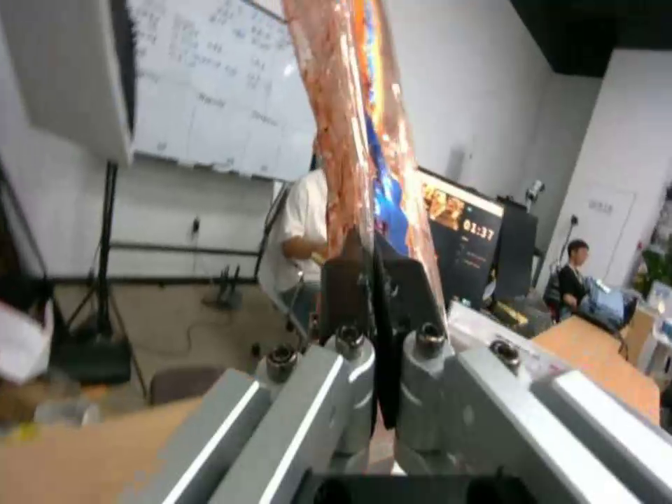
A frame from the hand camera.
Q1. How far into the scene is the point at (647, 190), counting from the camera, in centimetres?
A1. 462.1

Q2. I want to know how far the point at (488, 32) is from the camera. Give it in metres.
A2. 4.580

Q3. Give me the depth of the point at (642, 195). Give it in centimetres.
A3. 465.0

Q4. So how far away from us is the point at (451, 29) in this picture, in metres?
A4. 4.131

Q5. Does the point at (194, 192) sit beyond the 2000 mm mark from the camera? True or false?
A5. True

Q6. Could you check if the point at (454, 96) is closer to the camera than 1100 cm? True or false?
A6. True

